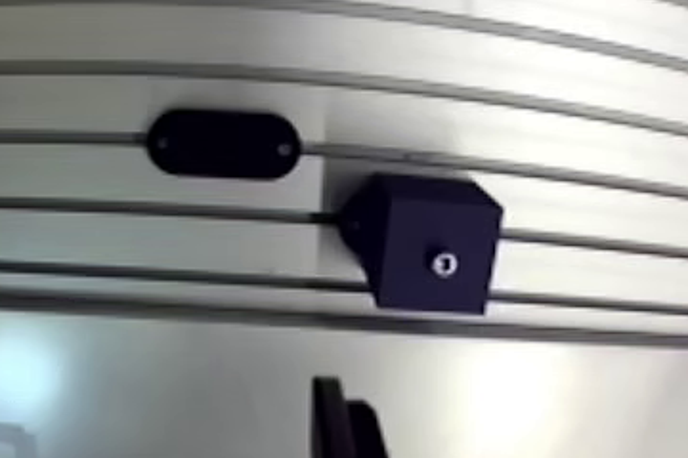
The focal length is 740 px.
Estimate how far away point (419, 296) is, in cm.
46.6
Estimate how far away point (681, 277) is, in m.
0.54
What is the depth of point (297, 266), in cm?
53.2
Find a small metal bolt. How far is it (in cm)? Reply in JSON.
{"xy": [446, 264], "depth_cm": 45.5}
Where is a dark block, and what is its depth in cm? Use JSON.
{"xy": [419, 224], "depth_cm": 44.7}
